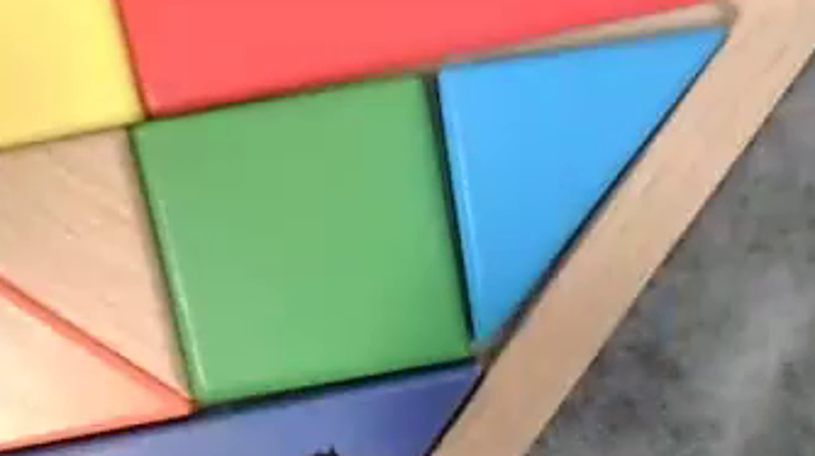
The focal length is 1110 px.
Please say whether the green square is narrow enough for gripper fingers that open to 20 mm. Nope.
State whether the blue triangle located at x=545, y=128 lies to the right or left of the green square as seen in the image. Right.
